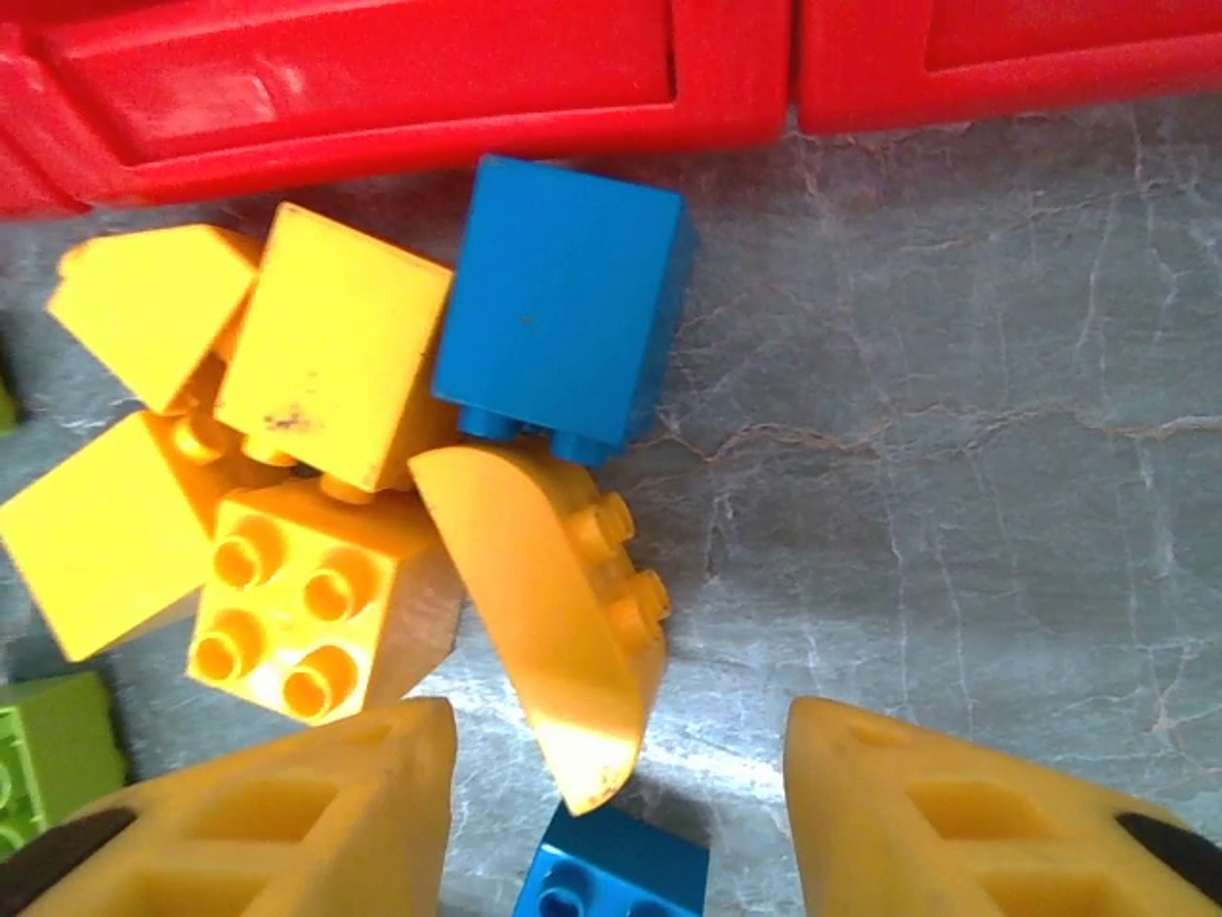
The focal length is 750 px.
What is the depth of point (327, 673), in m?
0.115
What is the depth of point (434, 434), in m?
0.130
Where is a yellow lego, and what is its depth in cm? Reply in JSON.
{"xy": [531, 535], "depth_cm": 11.6}
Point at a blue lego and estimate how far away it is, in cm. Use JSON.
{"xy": [575, 262], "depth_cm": 11.1}
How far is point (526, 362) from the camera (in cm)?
11.4
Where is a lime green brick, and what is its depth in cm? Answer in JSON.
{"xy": [62, 763], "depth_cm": 15.4}
